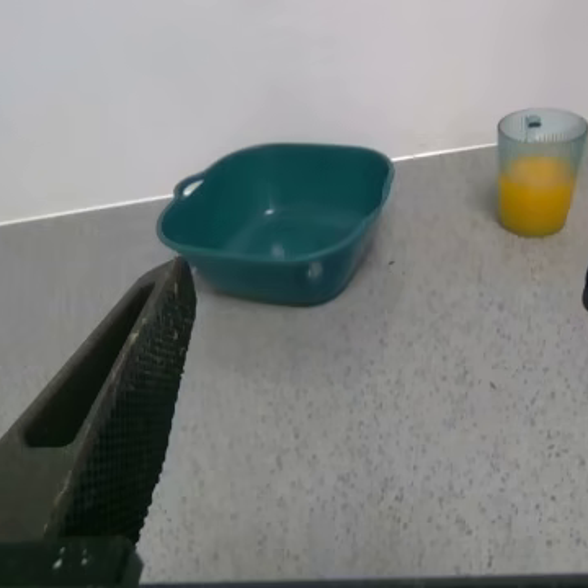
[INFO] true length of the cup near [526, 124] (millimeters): 130
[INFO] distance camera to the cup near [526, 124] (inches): 21.3
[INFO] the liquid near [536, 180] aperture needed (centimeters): 6.7
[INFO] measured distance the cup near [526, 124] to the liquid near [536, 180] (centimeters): 7.3
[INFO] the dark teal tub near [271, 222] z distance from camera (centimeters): 62.0
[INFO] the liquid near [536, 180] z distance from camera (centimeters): 50.7
